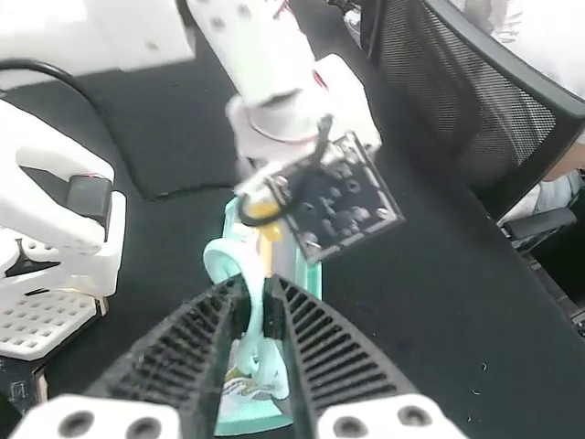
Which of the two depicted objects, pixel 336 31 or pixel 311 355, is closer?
pixel 311 355

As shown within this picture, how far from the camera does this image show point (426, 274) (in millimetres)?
462

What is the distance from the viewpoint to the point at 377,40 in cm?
72.2

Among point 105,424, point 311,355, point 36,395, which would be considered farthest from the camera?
point 36,395

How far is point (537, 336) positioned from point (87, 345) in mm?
457

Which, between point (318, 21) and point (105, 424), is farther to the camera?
point (318, 21)

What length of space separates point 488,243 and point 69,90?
532 millimetres

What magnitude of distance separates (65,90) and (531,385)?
592 mm

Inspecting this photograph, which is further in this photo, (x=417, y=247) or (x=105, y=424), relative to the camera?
(x=417, y=247)

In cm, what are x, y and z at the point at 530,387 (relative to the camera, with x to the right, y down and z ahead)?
(24.7, 17.7, 42.2)

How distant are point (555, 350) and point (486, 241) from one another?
0.458ft

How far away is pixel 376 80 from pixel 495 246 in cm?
31.1

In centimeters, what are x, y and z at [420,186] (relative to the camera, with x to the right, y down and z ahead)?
(17.5, -3.5, 54.4)

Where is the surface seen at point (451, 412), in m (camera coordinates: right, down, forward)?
(0.150, 0.183, 0.381)

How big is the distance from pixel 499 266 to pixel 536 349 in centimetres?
10.0

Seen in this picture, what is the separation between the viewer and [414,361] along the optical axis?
15.69 inches

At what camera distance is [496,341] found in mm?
441

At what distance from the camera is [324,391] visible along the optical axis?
83 millimetres

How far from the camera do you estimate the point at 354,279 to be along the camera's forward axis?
43.0 centimetres

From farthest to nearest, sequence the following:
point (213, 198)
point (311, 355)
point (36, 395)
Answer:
point (213, 198), point (36, 395), point (311, 355)

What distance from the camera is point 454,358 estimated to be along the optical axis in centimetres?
41.4

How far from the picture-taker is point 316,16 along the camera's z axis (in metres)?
0.71

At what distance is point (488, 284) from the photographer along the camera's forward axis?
48.2cm
